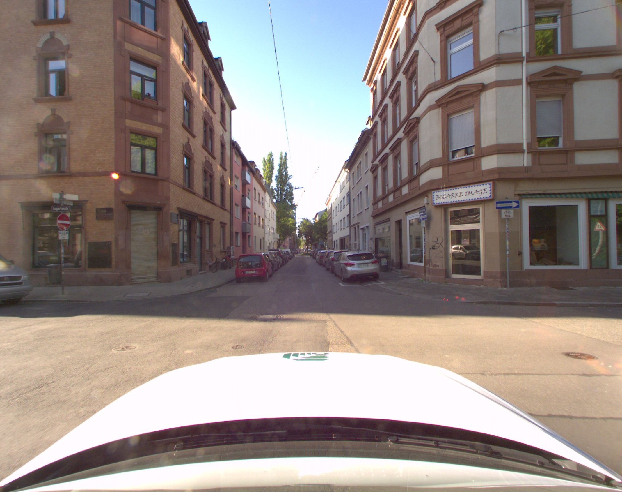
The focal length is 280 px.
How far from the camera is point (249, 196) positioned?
113 ft

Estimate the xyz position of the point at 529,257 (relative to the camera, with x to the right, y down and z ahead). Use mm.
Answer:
(8742, 470, 11638)

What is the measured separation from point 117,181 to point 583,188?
59.0 feet

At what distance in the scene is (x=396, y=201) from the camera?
53.9 ft

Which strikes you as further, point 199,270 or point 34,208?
point 199,270

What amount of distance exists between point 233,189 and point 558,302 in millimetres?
23187

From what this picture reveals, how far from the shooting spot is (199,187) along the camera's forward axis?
675 inches

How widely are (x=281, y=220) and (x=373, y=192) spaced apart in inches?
2293

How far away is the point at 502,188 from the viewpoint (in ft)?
34.7

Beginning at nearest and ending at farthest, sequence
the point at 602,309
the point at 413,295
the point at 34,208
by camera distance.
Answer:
1. the point at 602,309
2. the point at 413,295
3. the point at 34,208

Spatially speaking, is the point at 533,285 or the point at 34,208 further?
the point at 34,208

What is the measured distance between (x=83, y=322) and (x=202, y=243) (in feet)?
40.1

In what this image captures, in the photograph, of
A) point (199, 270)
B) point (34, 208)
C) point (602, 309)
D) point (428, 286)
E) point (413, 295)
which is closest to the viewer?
point (602, 309)

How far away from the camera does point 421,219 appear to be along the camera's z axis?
1277 centimetres

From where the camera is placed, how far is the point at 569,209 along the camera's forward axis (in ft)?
36.0

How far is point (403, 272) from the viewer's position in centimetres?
1592

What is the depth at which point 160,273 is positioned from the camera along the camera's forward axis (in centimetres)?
1271

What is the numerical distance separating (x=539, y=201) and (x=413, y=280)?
17.5ft

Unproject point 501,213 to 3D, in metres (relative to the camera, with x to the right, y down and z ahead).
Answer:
(6.71, -1.15, 10.16)

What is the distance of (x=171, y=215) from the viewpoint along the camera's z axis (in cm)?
1340

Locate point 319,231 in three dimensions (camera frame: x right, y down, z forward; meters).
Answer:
(1.85, -3.56, 69.69)

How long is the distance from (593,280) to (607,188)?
327 centimetres

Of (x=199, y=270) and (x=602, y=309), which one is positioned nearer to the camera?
(x=602, y=309)
